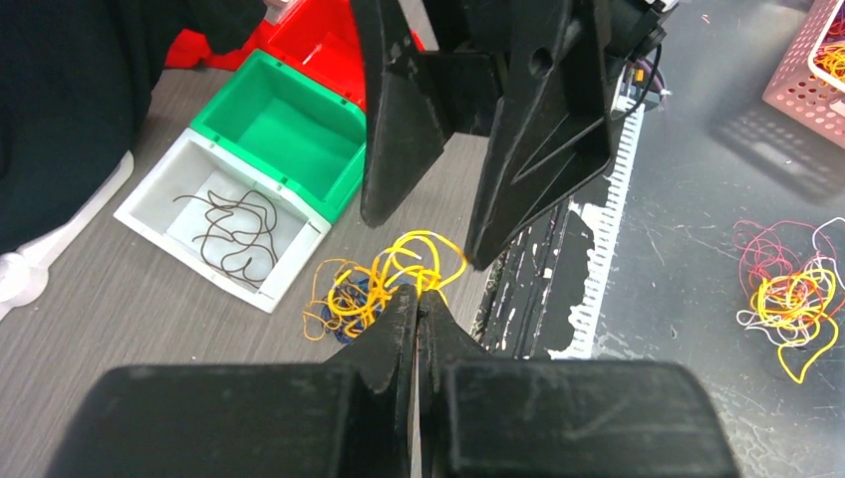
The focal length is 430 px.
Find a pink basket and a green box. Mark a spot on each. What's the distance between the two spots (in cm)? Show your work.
Pink basket: pixel (802, 95), depth: about 56.5 cm
Green box: pixel (274, 117), depth: about 55.3 cm
Difference in the image plane: about 69.6 cm
Depth difference = 56.5 - 55.3 = 1.2 cm
Straight-line distance = sqrt(difference in the image plane^2 + depth difference^2) = sqrt(69.6^2 + 1.2^2) = 69.6 cm
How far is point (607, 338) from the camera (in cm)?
51.3
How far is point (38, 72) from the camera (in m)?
0.410
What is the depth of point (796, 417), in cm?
50.5
